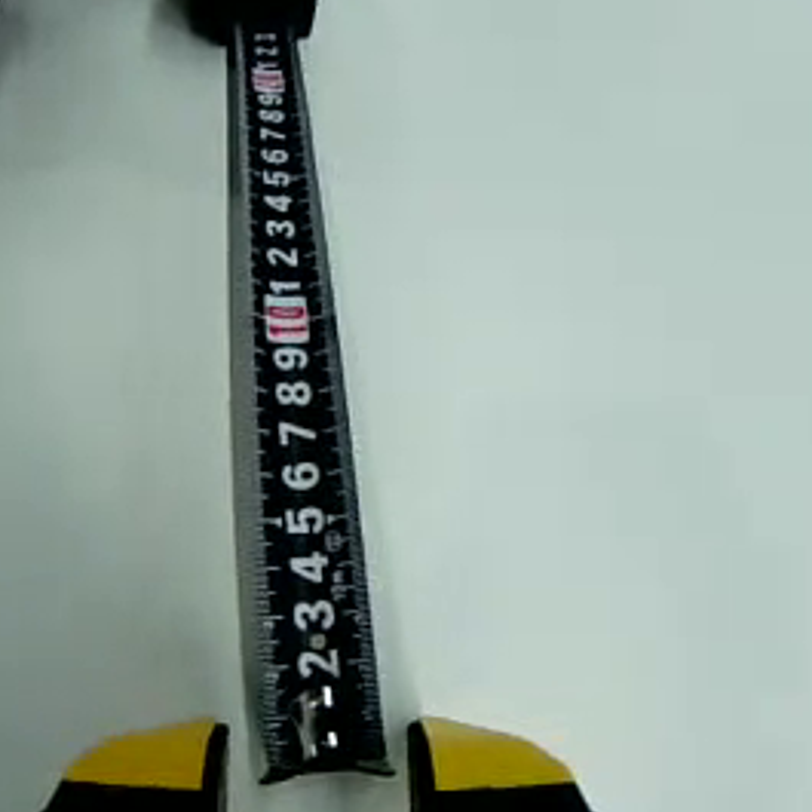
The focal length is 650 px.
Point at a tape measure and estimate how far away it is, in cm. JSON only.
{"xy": [301, 553], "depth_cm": 13.4}
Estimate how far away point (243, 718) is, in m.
0.13
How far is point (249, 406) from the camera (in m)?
0.15
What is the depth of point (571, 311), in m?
0.17
